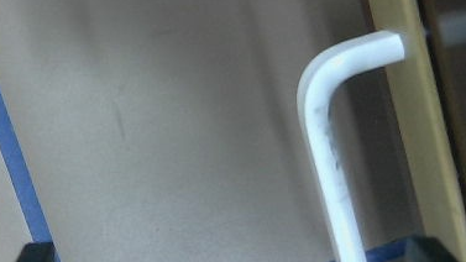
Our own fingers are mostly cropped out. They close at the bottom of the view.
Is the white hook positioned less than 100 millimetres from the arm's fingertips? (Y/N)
Y.
